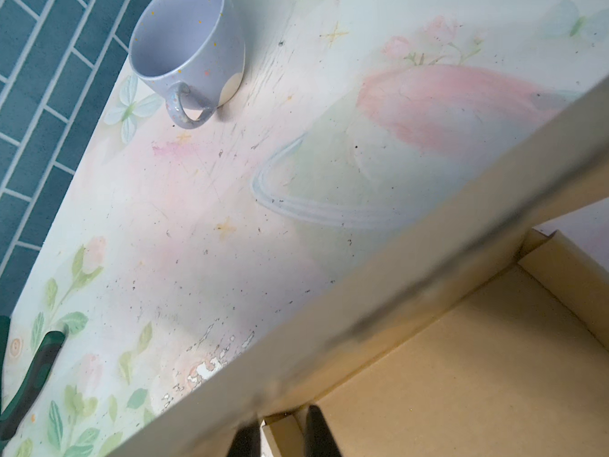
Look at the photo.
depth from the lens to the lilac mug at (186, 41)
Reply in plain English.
I'd estimate 14.1 inches.

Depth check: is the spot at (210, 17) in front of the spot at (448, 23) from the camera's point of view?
Nope

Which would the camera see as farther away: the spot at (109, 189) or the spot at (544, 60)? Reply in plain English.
The spot at (109, 189).

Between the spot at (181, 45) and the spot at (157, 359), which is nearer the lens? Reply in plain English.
The nearer one is the spot at (157, 359).

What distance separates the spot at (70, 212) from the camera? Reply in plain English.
Around 15.9 inches.

